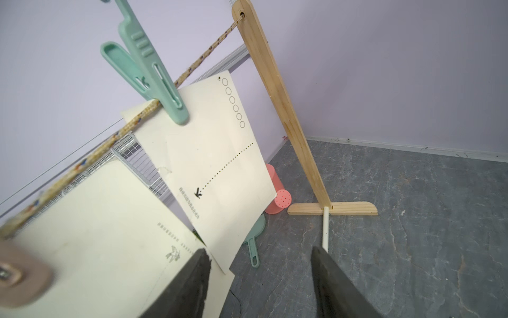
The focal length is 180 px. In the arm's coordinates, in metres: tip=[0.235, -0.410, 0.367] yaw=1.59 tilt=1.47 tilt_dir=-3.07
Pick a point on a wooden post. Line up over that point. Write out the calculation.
Wooden post: at (249, 25)
Where the gripper would land: below the picture
Offset right in the picture ≈ 0.038 m
Offset up in the picture ≈ 0.213 m
Picture right, in the arm's axes = (cos(yaw), sin(yaw)) = (cos(1.59), sin(1.59)) = (-0.019, 1.000)
Picture up, in the arm's axes = (-sin(yaw), cos(yaw)) = (-1.000, -0.019)
Move = offset right · picture right + offset up · picture up = 0.038 · (-0.019, 1.000) + 0.213 · (-1.000, -0.019) = (-0.214, 0.034) m
New position = tip + move = (0.235, -0.410) + (-0.214, 0.034) = (0.021, -0.376) m
Distance to move = √((-0.214)² + 0.034²) = 0.217 m
Lined up before the move (within 0.02 m)? 0.217 ≥ 0.02, so no
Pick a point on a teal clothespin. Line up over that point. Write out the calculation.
Teal clothespin: at (140, 67)
Where the gripper would land: below the picture
Offset right in the picture ≈ -0.028 m
Offset up in the picture ≈ 0.066 m
Picture right, in the arm's axes = (cos(yaw), sin(yaw)) = (cos(1.59), sin(1.59)) = (-0.019, 1.000)
Picture up, in the arm's axes = (-sin(yaw), cos(yaw)) = (-1.000, -0.019)
Move = offset right · picture right + offset up · picture up = -0.028 · (-0.019, 1.000) + 0.066 · (-1.000, -0.019) = (-0.065, -0.029) m
New position = tip + move = (0.235, -0.410) + (-0.065, -0.029) = (0.170, -0.439) m
Distance to move = √((-0.065)² + (-0.029)²) = 0.071 m
Lined up before the move (within 0.02 m)? 0.071 ≥ 0.02, so no
